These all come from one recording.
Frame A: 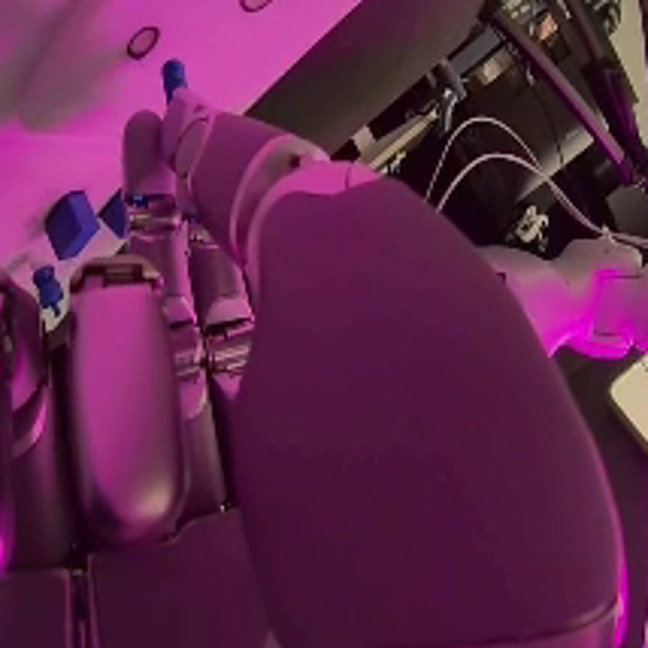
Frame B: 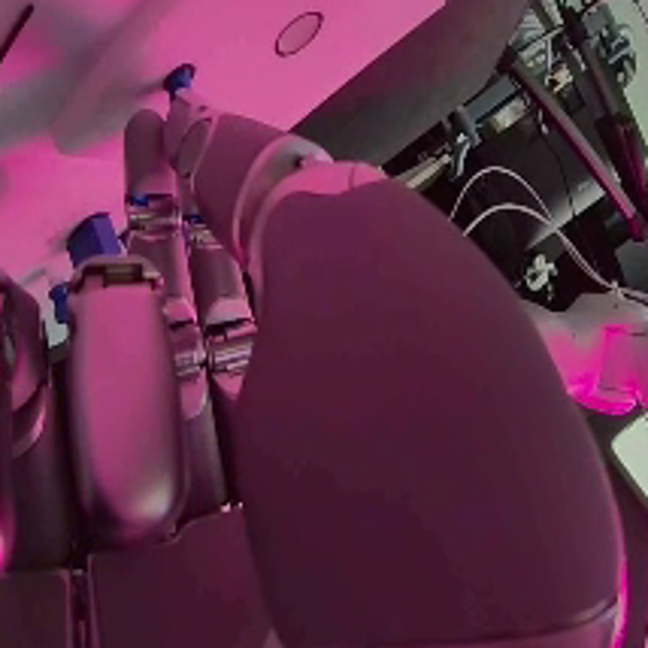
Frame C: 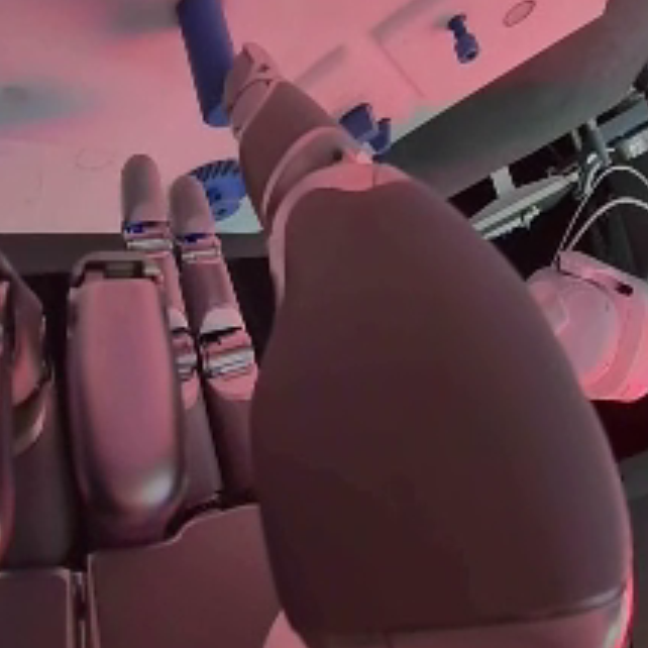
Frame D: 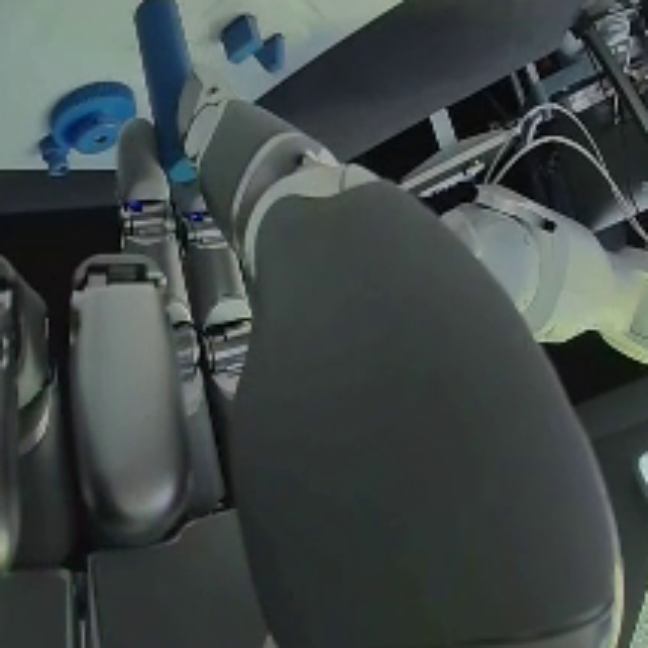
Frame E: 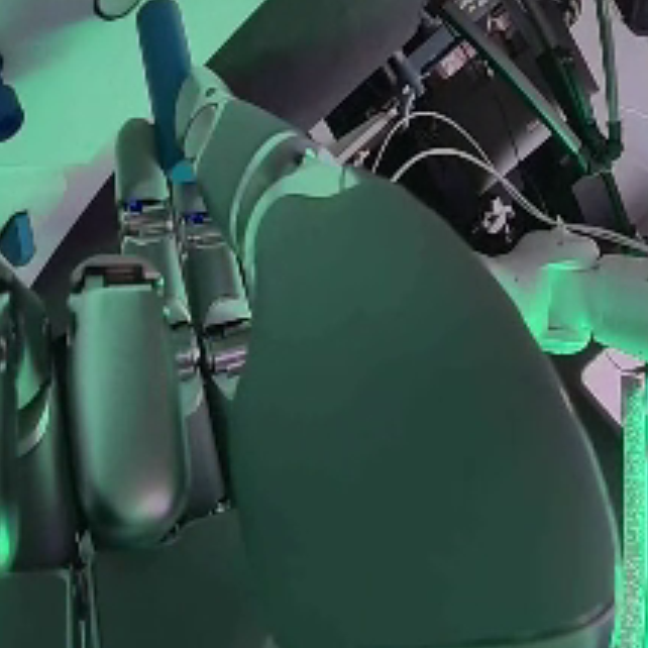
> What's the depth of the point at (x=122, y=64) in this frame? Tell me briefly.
14.8 centimetres or so.
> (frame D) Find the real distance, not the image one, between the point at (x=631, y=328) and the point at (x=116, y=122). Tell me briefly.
The distance is about 57.9 centimetres.
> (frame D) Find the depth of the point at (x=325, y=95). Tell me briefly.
It's about 41.9 centimetres away.
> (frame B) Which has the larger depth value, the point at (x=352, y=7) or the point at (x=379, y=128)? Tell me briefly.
The more distant is the point at (x=379, y=128).
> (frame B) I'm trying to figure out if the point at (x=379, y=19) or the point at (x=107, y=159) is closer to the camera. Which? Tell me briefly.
The point at (x=107, y=159) is closer.
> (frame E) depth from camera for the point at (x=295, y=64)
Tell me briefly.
About 33.4 centimetres from the camera.
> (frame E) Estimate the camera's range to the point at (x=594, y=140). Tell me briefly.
The point at (x=594, y=140) sits about 56.6 centimetres away.
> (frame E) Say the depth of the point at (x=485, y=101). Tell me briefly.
Somewhere near 127.8 centimetres.
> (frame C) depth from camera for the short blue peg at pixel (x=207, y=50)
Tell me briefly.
Estimated at 11.3 centimetres.
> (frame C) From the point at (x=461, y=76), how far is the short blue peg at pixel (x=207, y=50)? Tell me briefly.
Close to 22.6 centimetres.
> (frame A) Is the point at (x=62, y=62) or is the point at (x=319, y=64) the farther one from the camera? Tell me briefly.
The point at (x=319, y=64) is deeper.
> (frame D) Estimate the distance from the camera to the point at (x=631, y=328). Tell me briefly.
It's 43.9 centimetres away.
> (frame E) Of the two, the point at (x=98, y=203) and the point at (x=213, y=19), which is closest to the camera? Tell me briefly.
Should be the point at (x=213, y=19).
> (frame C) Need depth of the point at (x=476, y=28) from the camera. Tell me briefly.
The depth is 21.2 centimetres.
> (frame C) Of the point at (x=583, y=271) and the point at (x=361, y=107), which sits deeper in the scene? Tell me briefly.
Farther: the point at (x=583, y=271)
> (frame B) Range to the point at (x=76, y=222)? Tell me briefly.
Looks like 15.9 centimetres.
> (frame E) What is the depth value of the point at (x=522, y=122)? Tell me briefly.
126.1 centimetres or so.
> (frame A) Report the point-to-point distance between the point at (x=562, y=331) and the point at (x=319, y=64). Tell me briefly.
~34.0 centimetres
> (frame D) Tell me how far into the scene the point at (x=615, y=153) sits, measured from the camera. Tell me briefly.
117.2 centimetres.
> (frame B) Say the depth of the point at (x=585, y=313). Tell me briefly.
The camera is 43.9 centimetres from the point at (x=585, y=313).
